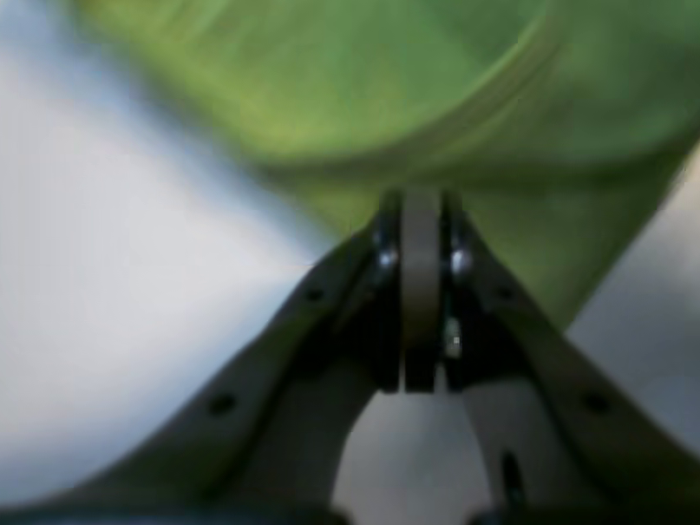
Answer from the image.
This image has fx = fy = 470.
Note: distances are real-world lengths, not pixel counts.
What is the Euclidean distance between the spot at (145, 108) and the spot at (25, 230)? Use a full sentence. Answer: Measured point to point, the spot at (145, 108) and the spot at (25, 230) are 6.3 cm apart.
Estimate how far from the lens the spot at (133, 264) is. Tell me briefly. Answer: The depth at the spot at (133, 264) is 18.7 cm.
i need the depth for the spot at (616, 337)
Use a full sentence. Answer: Looking through the camera, the spot at (616, 337) is about 18.2 cm away.
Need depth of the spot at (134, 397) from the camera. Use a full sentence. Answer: From the viewpoint of this photo, the spot at (134, 397) is 18.7 cm away.
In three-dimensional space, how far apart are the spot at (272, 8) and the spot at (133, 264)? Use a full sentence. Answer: distance from the spot at (272, 8) to the spot at (133, 264) is roughly 10.6 cm
